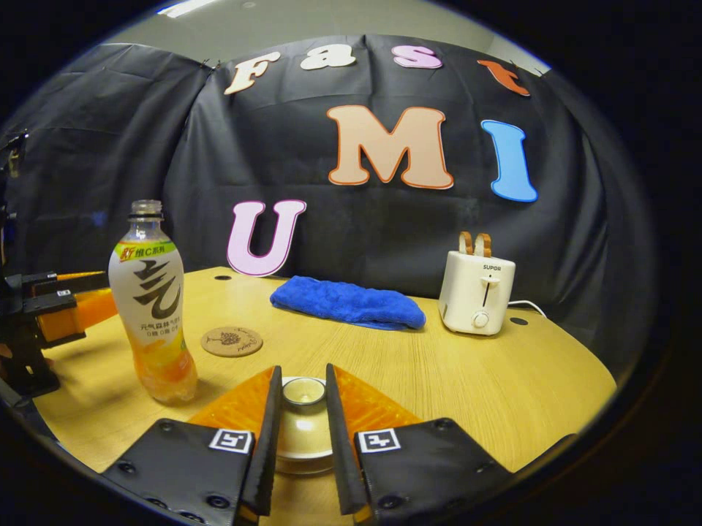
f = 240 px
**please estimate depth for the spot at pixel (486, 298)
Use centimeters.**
39.3 centimeters

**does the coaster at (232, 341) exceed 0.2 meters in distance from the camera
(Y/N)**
Y

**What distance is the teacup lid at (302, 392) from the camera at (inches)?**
4.7 inches

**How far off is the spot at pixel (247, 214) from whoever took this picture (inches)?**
31.5 inches

